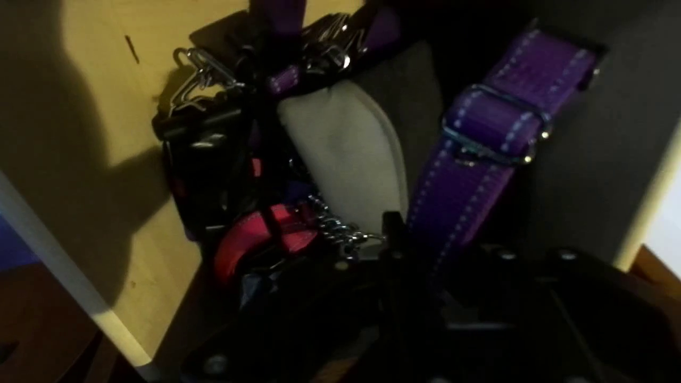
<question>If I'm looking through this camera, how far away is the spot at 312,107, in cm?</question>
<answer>26.6cm</answer>
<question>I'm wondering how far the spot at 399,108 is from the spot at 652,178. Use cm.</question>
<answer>14.0cm</answer>
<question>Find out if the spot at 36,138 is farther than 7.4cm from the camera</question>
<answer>Yes</answer>
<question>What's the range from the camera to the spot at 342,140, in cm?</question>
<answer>26.3cm</answer>
